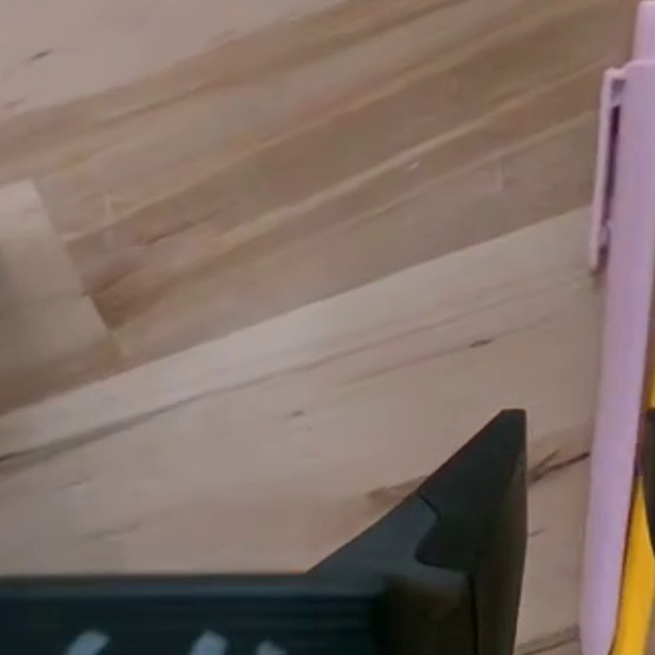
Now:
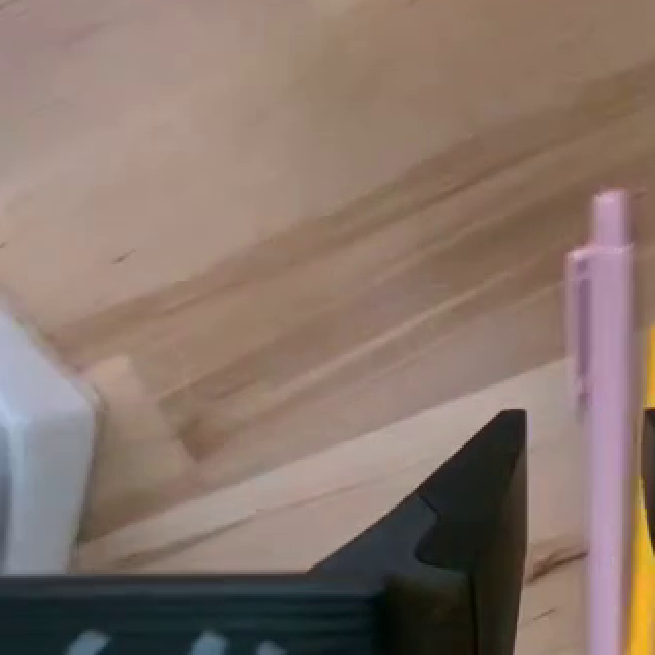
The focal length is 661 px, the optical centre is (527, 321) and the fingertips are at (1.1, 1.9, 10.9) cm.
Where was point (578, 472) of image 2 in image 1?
[591, 349]
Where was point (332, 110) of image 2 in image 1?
out of view
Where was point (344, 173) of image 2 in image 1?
out of view
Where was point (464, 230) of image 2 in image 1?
[483, 41]
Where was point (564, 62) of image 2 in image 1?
out of view
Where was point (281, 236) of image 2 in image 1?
[259, 34]
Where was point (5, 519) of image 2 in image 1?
out of view
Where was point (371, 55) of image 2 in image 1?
out of view
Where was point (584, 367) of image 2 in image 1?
[609, 214]
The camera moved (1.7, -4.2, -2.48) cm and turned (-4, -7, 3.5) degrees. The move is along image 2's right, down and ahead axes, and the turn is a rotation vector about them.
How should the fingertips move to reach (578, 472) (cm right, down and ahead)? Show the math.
In image 1: (591, 349)
Lens distortion: small
Corrected for the turn = (591, 349) rotated by (4, 7, -3.5) degrees = (674, 296)
Shift in y = 296 - 472 = -176 px
Pixels from centre = 296 - 321 = -25 px
Depth = (focal length * move down - pixels from centre * move ahead) / shift = (661 * (-4.2) - (-25) * (-2.48)) / (-176) = (-2776.2 - 62) / (-176) = -2838.2 / (-176) = 16.1 cm
Right of the camera = (x - centre x) * depth / focal length = (578 - 527) * 16.1 / 661 = 1.2 cm
Down from the camera = (y - centre y) * depth / focal length = (472 - 321) * 16.1 / 661 = 3.7 cm
From the fingertips = (right, down, depth) - fingertips = (1.2, 3.7, 16.1) - (1.1, 1.9, 10.9) = (0.1, 1.8, 5.2) cm
Is that point where the fingertips would close? no
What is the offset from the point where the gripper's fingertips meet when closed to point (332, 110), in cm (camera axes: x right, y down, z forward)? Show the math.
In image 1: out of view, so can't triangulate
Estimated depth ~ 14.3 cm
Right of the camera = (x - centre x) * depth / focal length = (332 - 527) * 14.3 / 661 = -4.2 cm
Down from the camera = (y - centre y) * depth / focal length = (110 - 321) * 14.3 / 661 = -4.6 cm
From the fingertips = (right, down, depth) - fingertips = (-4.2, -4.6, 14.3) - (1.1, 1.9, 10.9) = (-5.3, -6.5, 3.4) cm
Is that point where the fingertips would close? no
